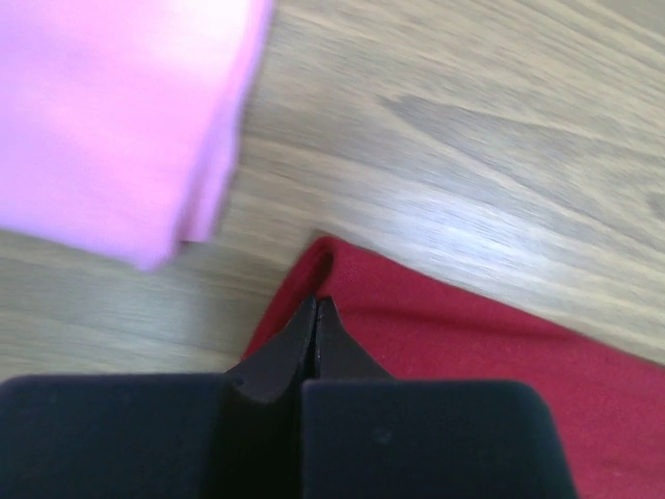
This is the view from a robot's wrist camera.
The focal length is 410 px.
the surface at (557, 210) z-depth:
0.164 meters
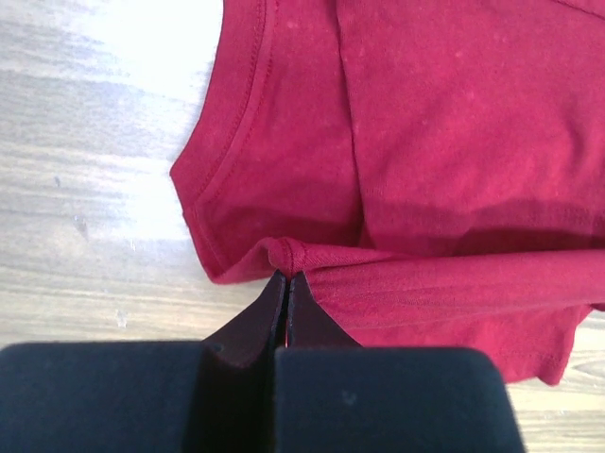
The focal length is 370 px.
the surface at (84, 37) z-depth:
0.162 meters
